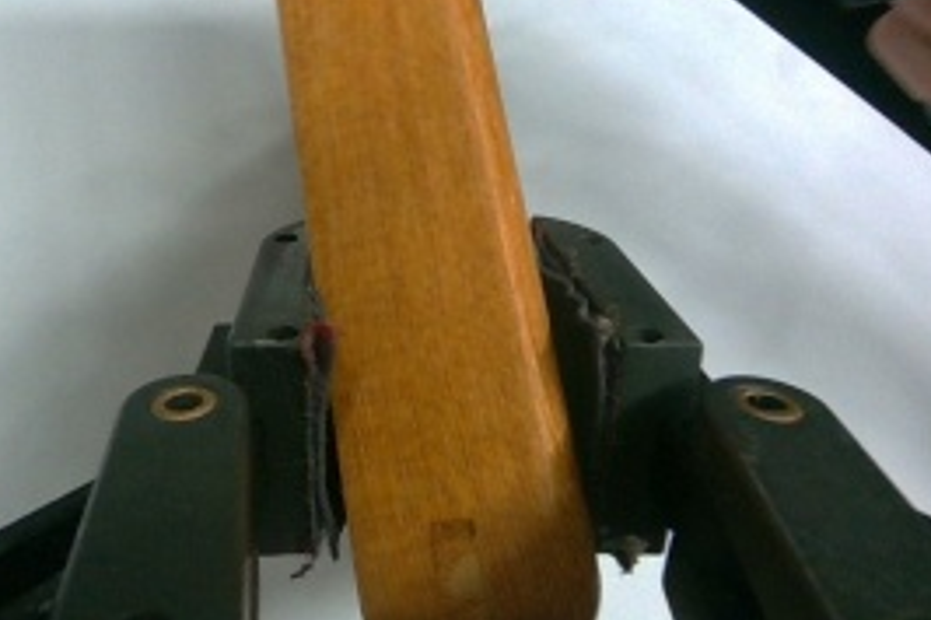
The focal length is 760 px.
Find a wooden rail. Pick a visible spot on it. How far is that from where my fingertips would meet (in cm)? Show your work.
Where the fingertips would meet: pixel (428, 273), depth ≈ 11.2 cm
Wooden rail: pixel (407, 155), depth ≈ 8.5 cm
Forward = object depth − fingertip depth = 8.5 − 11.2 = -2.7 cm
Right of the fingertips ≈ -0.5 cm
Down from the fingertips ≈ -1.4 cm
Distance = √(forward² + right² + down²) = √((-2.7)² + (-0.5)² + (-1.4)²) = 3.1 cm
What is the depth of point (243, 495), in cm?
6.2
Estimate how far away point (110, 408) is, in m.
0.162
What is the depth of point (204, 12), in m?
0.246
